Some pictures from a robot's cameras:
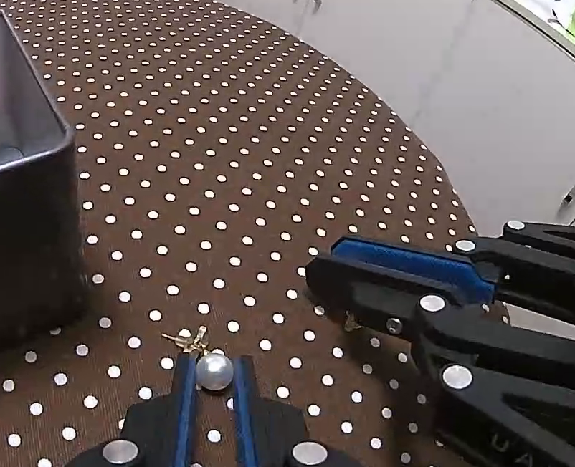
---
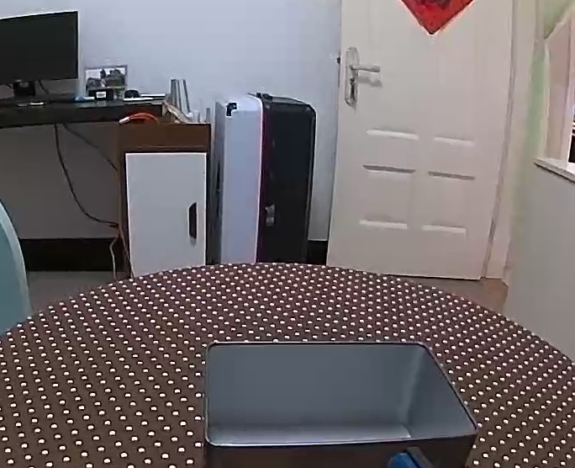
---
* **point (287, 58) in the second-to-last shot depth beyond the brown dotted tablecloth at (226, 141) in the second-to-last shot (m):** 0.082
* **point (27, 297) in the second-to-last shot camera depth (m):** 0.103
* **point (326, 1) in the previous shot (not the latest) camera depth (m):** 0.929
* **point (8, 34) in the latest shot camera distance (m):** 1.852
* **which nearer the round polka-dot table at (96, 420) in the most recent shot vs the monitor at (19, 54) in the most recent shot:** round polka-dot table
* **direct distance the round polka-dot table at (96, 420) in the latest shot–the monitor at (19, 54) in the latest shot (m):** 2.062
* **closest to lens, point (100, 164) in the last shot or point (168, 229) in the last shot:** point (168, 229) in the last shot
